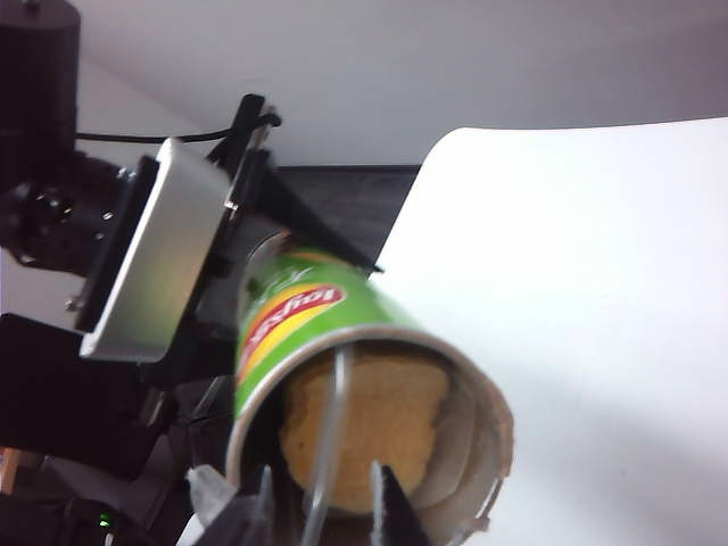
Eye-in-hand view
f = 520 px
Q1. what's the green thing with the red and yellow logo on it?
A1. it's a lay's chip can, open at the near end.

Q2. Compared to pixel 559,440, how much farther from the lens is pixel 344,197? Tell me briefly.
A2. My estimate is 215.3 cm.

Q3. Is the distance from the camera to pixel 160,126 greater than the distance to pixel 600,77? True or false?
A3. True

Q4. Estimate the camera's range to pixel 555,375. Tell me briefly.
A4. The camera is 40.1 cm from pixel 555,375.

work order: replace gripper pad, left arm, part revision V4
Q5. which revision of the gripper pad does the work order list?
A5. it lists revision V4.

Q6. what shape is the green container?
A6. a round tube, like a cylinder

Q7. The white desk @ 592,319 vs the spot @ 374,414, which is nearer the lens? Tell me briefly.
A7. the spot @ 374,414

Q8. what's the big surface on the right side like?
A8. a plain white tabletop with a rounded corner

